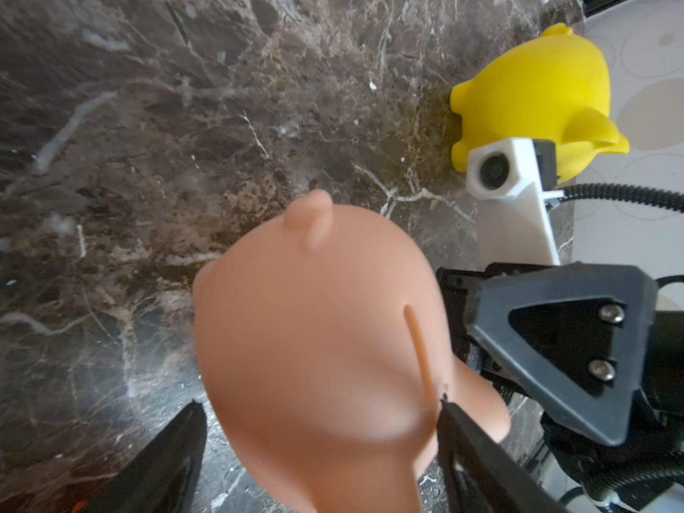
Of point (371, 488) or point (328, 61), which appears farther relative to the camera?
point (328, 61)

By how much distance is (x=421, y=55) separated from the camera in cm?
24.6

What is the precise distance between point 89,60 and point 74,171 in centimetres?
4.2

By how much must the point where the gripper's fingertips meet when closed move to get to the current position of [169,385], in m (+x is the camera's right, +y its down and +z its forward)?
(-0.077, 0.009, 0.040)

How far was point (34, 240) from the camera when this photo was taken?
10.0 centimetres

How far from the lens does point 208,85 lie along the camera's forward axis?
0.452ft

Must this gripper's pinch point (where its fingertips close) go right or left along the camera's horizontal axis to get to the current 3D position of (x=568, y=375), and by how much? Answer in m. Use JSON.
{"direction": "right", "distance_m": 0.100}

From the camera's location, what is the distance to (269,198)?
0.163 m

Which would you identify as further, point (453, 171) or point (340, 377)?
point (453, 171)

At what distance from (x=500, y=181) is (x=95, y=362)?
0.231m

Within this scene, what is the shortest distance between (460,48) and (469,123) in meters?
0.077

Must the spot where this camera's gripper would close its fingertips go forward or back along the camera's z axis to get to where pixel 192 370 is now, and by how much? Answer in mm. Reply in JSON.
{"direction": "forward", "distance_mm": 46}

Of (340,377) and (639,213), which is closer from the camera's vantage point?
(340,377)

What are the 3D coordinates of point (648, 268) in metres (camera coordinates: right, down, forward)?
(0.544, 0.020, 0.558)

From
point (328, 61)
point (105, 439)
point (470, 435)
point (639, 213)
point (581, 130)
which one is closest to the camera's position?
point (470, 435)

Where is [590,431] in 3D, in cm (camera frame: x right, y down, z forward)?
(9.3, 6.2, 11.6)

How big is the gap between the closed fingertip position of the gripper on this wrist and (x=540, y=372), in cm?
8.2

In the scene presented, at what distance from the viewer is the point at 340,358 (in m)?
0.085

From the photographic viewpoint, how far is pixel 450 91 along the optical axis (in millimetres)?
278

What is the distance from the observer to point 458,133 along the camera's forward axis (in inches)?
11.47

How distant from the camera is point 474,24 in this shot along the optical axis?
298 mm

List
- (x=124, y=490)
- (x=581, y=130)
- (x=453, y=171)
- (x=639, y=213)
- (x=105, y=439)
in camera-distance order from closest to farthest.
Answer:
(x=124, y=490) → (x=105, y=439) → (x=581, y=130) → (x=453, y=171) → (x=639, y=213)

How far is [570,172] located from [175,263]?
11.41 inches

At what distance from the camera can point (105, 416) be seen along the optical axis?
118 millimetres

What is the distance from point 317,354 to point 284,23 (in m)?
0.173

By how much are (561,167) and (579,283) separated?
158 mm

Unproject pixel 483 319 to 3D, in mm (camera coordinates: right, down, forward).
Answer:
(48, 20, 103)
